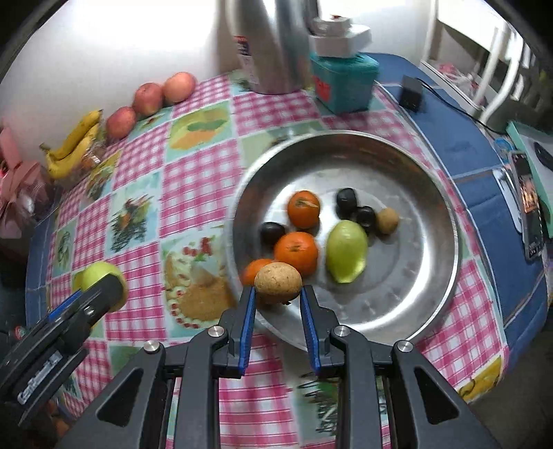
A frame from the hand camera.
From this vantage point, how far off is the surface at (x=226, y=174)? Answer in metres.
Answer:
approx. 0.249 m
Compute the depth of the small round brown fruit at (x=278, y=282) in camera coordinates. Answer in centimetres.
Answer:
approx. 11.0 cm
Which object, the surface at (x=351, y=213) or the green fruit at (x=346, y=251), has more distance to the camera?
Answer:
the surface at (x=351, y=213)
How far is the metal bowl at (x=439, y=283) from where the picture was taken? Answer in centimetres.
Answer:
approx. 15.0 cm
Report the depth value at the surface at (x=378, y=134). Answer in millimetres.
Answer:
approx. 238 mm
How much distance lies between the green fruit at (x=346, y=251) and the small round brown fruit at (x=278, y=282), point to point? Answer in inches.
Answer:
approx. 3.0 in
